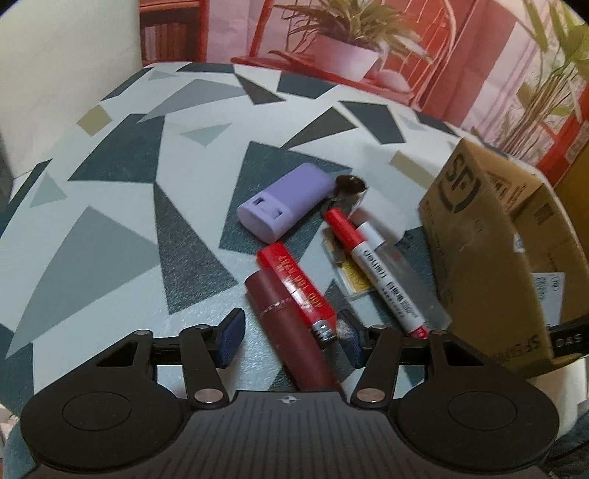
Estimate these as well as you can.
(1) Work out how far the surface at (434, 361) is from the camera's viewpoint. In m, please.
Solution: Roughly 0.071 meters from the viewpoint.
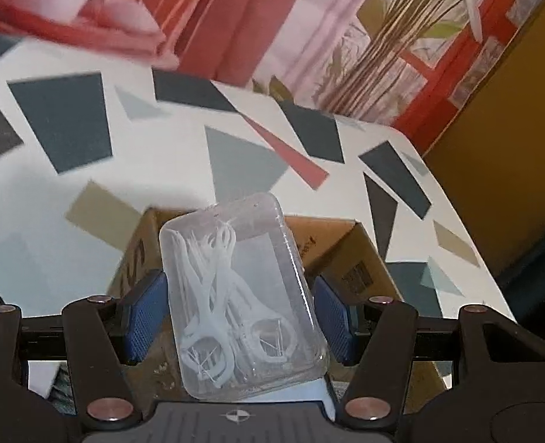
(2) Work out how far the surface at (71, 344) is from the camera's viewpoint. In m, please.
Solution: Roughly 0.078 meters from the viewpoint.
